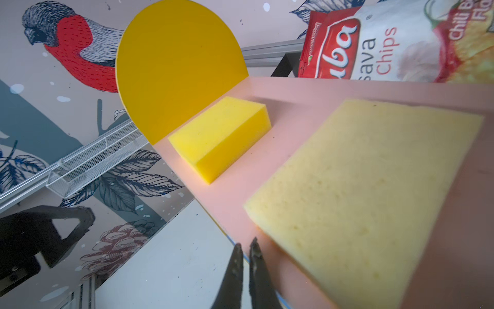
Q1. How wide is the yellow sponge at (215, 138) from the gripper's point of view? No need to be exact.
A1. 8cm

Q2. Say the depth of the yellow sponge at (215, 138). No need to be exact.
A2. 15cm

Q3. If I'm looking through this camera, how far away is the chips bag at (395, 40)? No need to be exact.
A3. 17cm

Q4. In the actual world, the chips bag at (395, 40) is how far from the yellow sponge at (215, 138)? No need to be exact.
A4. 20cm

